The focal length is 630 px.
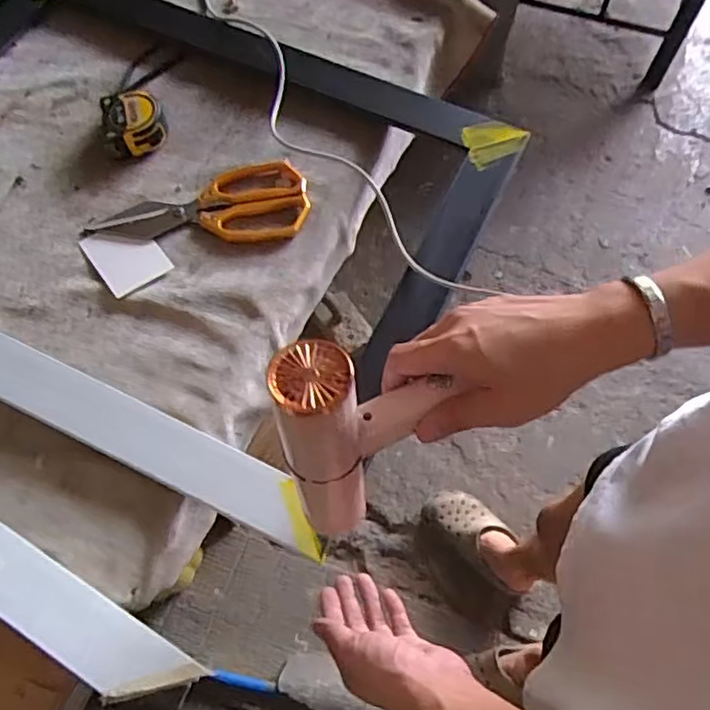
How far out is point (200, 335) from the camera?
602 millimetres

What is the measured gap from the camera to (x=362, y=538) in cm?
129.4

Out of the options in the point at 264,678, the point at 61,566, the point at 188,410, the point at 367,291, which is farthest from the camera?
the point at 367,291

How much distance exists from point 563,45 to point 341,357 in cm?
192.4

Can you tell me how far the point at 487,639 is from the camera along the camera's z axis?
1193 mm

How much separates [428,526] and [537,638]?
0.290 metres

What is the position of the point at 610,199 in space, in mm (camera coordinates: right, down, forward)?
(676, -411, 1656)

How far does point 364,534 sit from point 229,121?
88.2 cm

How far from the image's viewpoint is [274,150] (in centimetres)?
69.5

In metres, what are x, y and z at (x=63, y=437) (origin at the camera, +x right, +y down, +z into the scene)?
(-0.260, 0.074, 0.559)

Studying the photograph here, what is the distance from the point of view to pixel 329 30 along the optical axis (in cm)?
78.9

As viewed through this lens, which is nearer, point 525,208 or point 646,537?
point 646,537

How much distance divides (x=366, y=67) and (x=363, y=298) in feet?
2.682

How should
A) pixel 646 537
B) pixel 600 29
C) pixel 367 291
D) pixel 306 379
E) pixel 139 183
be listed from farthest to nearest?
pixel 600 29
pixel 367 291
pixel 139 183
pixel 646 537
pixel 306 379

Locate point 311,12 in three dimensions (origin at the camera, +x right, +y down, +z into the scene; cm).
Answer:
(-5.6, -43.7, 80.0)

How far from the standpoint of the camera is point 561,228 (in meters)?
1.586

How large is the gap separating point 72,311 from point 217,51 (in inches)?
14.39

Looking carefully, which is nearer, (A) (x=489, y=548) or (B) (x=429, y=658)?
(B) (x=429, y=658)

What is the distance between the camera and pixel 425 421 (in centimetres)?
40.6

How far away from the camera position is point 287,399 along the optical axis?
34.1 centimetres

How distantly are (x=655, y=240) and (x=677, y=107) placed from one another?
0.466m

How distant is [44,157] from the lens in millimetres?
702

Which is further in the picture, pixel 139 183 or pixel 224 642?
pixel 224 642
